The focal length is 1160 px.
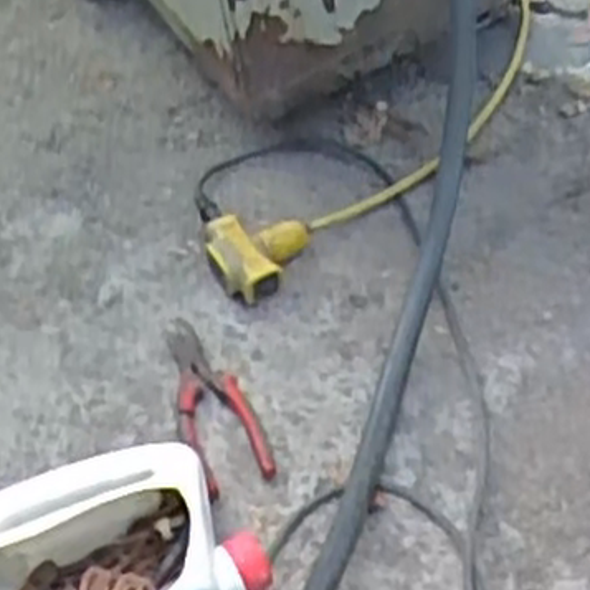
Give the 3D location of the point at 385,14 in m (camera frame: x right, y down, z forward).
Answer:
(0.086, -0.266, 1.078)

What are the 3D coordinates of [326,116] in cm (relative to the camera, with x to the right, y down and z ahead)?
(3.1, -17.9, 115.0)

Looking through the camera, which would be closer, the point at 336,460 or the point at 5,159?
the point at 336,460

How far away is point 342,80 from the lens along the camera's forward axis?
1.12 meters

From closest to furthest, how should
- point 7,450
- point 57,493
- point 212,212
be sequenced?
point 57,493, point 7,450, point 212,212

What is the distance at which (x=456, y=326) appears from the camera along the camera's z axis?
1019 millimetres

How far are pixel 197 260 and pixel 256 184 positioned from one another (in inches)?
4.09

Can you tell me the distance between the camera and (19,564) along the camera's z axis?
2.926ft

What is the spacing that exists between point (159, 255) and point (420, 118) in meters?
0.31

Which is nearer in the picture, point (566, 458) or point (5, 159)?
point (566, 458)

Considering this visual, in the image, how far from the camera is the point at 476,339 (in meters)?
1.00

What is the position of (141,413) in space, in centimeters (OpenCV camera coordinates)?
(-12.8, 9.8, 99.4)

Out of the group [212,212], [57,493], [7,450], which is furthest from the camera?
[212,212]

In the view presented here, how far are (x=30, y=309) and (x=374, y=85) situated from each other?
0.40 m

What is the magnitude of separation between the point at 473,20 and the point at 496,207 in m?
0.19

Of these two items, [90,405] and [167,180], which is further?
[167,180]

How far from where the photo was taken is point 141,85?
1272mm

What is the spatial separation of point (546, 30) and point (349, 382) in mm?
495

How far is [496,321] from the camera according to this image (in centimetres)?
101.7

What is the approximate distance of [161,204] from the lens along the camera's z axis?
3.733 feet

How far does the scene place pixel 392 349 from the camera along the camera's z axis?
0.97 m

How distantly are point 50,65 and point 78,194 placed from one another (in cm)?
21.6

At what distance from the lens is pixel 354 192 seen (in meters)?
1.11
